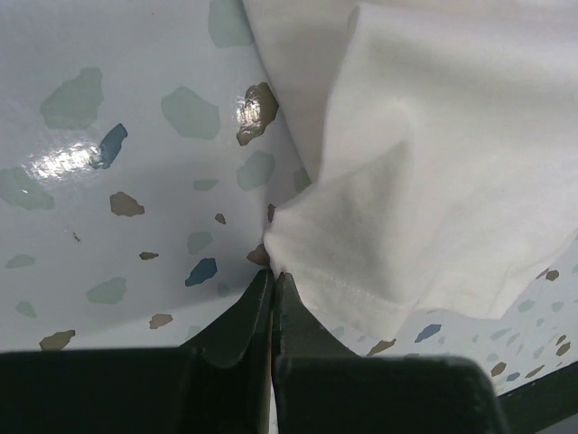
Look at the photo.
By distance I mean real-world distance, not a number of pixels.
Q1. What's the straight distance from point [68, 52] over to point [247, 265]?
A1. 9 cm

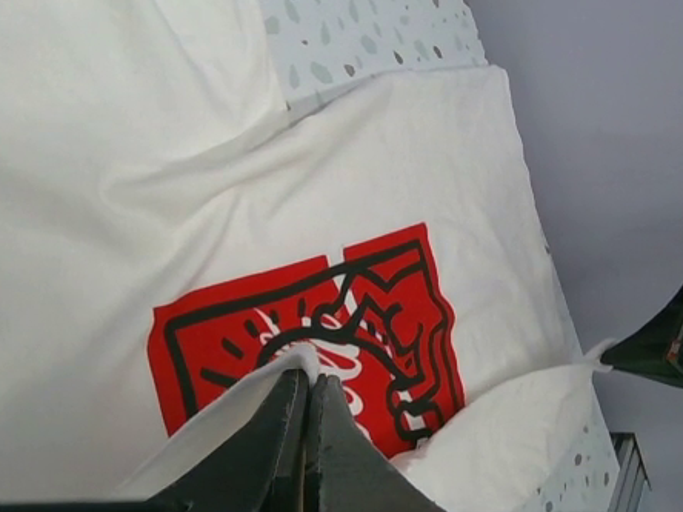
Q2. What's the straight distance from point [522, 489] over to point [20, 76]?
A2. 49 cm

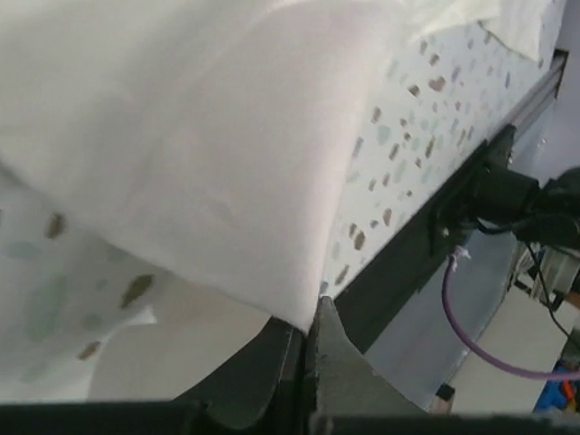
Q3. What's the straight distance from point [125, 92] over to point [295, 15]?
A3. 8 cm

